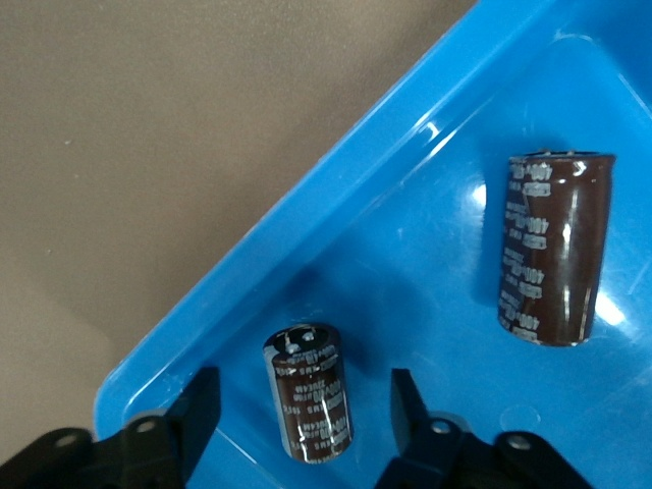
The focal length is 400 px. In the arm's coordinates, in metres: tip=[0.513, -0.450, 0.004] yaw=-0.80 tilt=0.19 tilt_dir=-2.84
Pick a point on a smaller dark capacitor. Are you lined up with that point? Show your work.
Smaller dark capacitor: pixel (308, 404)
Spot straight below the gripper: (304, 398)
Error right in the image ≈ 0.004 m
Error up in the image ≈ 0.009 m
Image right, in the arm's axes = (cos(yaw), sin(yaw)) = (cos(-0.80), sin(-0.80)) = (0.697, -0.717)
Image up, in the arm's axes = (-sin(yaw), cos(yaw)) = (0.717, 0.697)
Move = error right × image right + error up × image up = 0.004 × (0.697, -0.717) + 0.009 × (0.717, 0.697) = (0.009, 0.003) m
New position = tip + move = (0.513, -0.450) + (0.009, 0.003) = (0.522, -0.447) m
Distance to move = √(0.009² + 0.003²) = 0.009 m
Lined up (within 0.02 m)? 0.009 < 0.02, so yes
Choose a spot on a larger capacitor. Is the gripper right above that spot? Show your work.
Larger capacitor: pixel (554, 250)
Spot straight below the gripper: (304, 398)
Error right in the image ≈ 0.083 m
Error up in the image ≈ 0.068 m
Image right, in the arm's axes = (cos(yaw), sin(yaw)) = (cos(-0.80), sin(-0.80)) = (0.697, -0.717)
Image up, in the arm's axes = (-sin(yaw), cos(yaw)) = (0.717, 0.697)
Move = error right × image right + error up × image up = 0.083 × (0.697, -0.717) + 0.068 × (0.717, 0.697) = (0.107, -0.012) m
New position = tip + move = (0.513, -0.450) + (0.107, -0.012) = (0.620, -0.462) m
Distance to move = √(0.107² + (-0.012)²) = 0.108 m
Lined up (within 0.02 m)? 0.108 ≥ 0.02, so no
